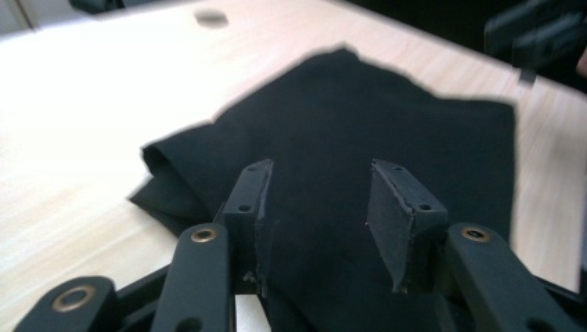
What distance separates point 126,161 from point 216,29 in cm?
28.4

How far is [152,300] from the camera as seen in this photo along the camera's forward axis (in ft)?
0.21

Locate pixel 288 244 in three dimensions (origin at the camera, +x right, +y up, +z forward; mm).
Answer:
(-4, -55, 212)

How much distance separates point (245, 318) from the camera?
182mm

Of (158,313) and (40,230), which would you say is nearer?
(158,313)

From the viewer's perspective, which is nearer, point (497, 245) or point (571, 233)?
point (497, 245)

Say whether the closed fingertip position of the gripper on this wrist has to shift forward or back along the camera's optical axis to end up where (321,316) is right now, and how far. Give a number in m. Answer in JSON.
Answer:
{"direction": "forward", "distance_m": 0.070}

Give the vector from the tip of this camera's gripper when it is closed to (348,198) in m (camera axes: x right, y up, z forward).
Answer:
(0.035, -0.019, 0.134)

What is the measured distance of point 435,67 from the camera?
0.45 m

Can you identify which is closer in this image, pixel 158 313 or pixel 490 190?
pixel 158 313

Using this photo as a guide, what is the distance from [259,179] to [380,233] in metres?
0.04

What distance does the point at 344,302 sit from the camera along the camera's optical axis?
0.19 metres

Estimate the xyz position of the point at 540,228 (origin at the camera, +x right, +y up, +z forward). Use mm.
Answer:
(213, -54, 257)

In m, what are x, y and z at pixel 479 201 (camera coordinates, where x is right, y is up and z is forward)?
(0.167, -0.031, 0.269)

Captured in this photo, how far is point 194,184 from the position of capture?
0.23m

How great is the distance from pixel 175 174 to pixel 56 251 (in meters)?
0.09

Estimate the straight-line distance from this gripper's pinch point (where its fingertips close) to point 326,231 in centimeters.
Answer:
11.7

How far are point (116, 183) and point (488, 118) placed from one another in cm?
40.3

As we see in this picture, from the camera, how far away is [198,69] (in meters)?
0.37

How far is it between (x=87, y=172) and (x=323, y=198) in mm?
194

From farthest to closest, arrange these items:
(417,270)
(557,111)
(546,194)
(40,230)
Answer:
(557,111)
(546,194)
(40,230)
(417,270)

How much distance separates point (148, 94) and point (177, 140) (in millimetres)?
103

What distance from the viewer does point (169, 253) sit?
206 mm

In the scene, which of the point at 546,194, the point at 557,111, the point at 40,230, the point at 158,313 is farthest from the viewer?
the point at 557,111

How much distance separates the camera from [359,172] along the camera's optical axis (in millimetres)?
270

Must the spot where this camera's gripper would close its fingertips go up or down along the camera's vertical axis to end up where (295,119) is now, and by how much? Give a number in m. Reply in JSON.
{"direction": "up", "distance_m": 0.056}

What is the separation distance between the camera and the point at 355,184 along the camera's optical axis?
0.849 feet
